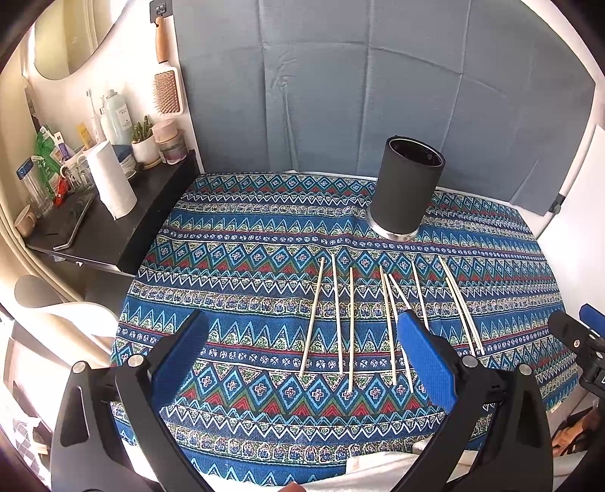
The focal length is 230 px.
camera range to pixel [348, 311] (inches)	12.4
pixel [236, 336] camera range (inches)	11.4
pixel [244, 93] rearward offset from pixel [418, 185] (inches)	2.3
